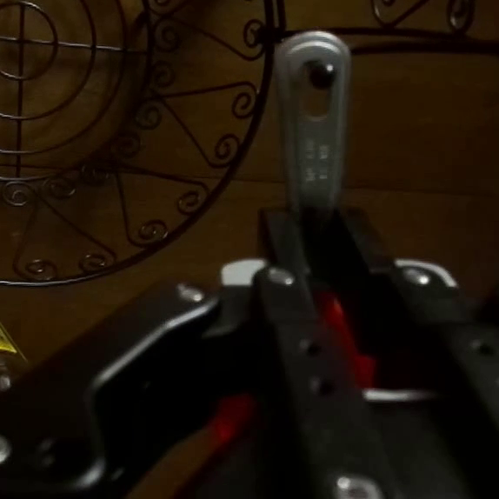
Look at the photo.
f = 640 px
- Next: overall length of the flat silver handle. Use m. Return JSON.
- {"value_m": 0.044}
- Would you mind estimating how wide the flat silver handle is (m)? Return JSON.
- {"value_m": 0.016}
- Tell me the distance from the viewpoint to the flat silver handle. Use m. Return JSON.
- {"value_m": 0.154}
